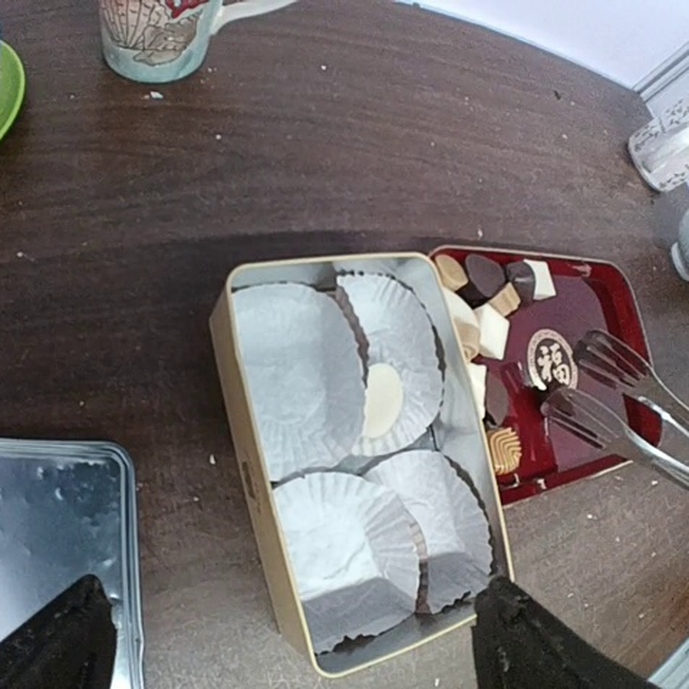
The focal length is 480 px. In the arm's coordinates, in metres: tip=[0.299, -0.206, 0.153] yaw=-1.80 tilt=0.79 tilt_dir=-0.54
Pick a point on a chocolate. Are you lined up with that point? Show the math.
Chocolate: at (485, 273)
Where the gripper would land if it went straight down: (208, 553)
Error right in the picture ≈ 0.168 m
Error up in the picture ≈ 0.171 m
Picture right, in the arm's axes = (cos(yaw), sin(yaw)) = (cos(-1.80), sin(-1.80)) = (-0.227, -0.974)
Picture up, in the arm's axes = (-sin(yaw), cos(yaw)) = (0.974, -0.227)
Move = error right · picture right + error up · picture up = 0.168 · (-0.227, -0.974) + 0.171 · (0.974, -0.227) = (0.128, -0.202) m
Target = tip + move = (0.299, -0.206) + (0.128, -0.202) = (0.427, -0.408) m
Length of the move = √(0.128² + (-0.202)²) = 0.239 m
Lined up (within 0.02 m)? 0.239 ≥ 0.02, so no
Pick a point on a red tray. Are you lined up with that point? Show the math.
Red tray: at (594, 300)
Where the gripper would land if it went straight down: (208, 553)
Error right in the picture ≈ 0.312 m
Error up in the picture ≈ 0.185 m
Picture right, in the arm's axes = (cos(yaw), sin(yaw)) = (cos(-1.80), sin(-1.80)) = (-0.227, -0.974)
Picture up, in the arm's axes = (-sin(yaw), cos(yaw)) = (0.974, -0.227)
Move = error right · picture right + error up · picture up = 0.312 · (-0.227, -0.974) + 0.185 · (0.974, -0.227) = (0.109, -0.346) m
Target = tip + move = (0.299, -0.206) + (0.109, -0.346) = (0.408, -0.552) m
Length of the move = √(0.109² + (-0.346)²) = 0.363 m
Lined up (within 0.02 m)? 0.363 ≥ 0.02, so no
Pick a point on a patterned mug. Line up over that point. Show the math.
Patterned mug: at (154, 39)
Where the gripper would land if it went straight down: (208, 553)
Error right in the picture ≈ -0.065 m
Error up in the picture ≈ 0.284 m
Picture right, in the arm's axes = (cos(yaw), sin(yaw)) = (cos(-1.80), sin(-1.80)) = (-0.227, -0.974)
Picture up, in the arm's axes = (-sin(yaw), cos(yaw)) = (0.974, -0.227)
Move = error right · picture right + error up · picture up = -0.065 · (-0.227, -0.974) + 0.284 · (0.974, -0.227) = (0.291, -0.001) m
Target = tip + move = (0.299, -0.206) + (0.291, -0.001) = (0.590, -0.207) m
Length of the move = √(0.291² + (-0.001)²) = 0.291 m
Lined up before moving (within 0.02 m)? 0.291 ≥ 0.02, so no
